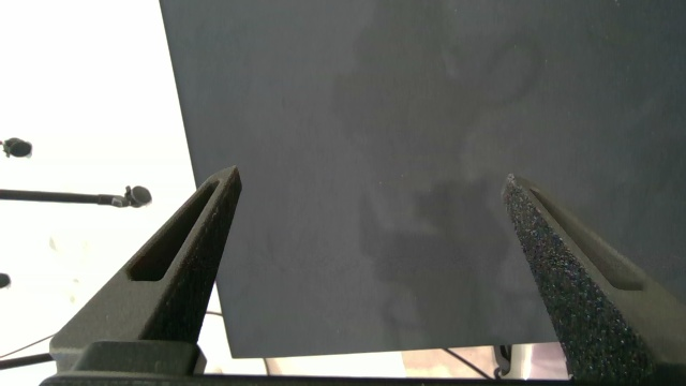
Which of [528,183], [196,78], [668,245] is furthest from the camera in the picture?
[196,78]

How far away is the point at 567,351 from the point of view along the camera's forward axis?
0.088 m

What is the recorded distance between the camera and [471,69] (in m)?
0.303

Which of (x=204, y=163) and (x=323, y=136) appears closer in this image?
(x=323, y=136)

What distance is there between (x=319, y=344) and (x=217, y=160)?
0.745 ft

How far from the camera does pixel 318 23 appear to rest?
0.338 meters

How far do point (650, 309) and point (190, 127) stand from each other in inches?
16.00

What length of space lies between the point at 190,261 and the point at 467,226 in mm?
277

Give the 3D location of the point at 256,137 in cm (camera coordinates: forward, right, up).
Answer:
(36.7, -9.1, 5.8)

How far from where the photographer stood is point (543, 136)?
291mm

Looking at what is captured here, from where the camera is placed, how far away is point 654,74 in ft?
0.871

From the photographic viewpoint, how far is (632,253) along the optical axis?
28.0cm

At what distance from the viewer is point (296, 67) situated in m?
0.348

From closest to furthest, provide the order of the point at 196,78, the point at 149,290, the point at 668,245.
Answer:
the point at 149,290
the point at 668,245
the point at 196,78

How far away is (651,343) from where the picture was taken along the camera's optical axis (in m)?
0.065

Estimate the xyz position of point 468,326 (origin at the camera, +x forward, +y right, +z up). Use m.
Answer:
(0.321, 0.117, -0.124)

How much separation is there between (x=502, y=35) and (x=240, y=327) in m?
0.392

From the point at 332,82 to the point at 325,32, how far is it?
4.8 cm

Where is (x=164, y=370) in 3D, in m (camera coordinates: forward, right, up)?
(0.059, -0.030, -0.030)

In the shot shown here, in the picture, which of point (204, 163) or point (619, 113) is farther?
point (204, 163)

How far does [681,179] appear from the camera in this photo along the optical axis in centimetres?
26.6

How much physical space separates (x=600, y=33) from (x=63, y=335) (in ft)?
1.195

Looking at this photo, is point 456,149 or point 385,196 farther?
point 385,196
